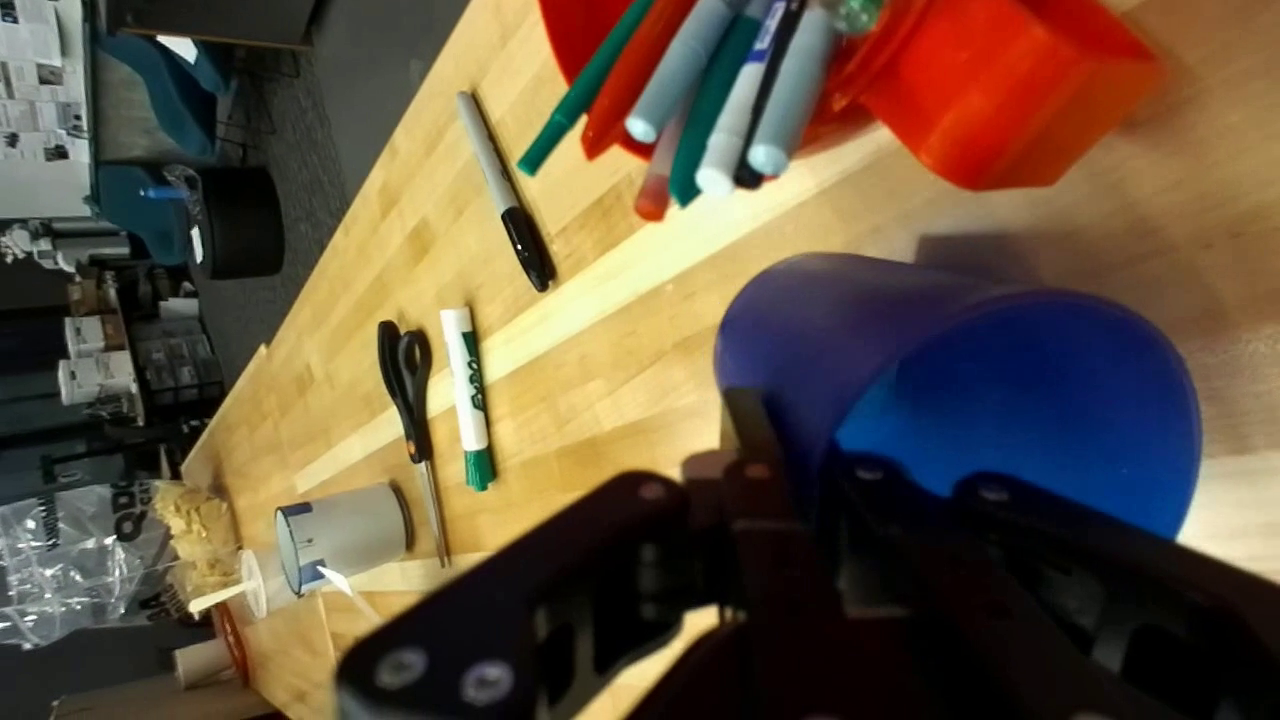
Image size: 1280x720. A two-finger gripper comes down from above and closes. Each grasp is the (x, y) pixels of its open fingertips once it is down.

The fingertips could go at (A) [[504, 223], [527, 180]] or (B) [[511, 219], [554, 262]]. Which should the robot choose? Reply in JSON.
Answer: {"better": "A", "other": "slips"}

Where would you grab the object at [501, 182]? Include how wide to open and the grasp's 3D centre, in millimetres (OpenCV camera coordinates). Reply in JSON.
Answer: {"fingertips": [[481, 188], [510, 120]], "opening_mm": 52, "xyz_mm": [-82, -116, 413]}

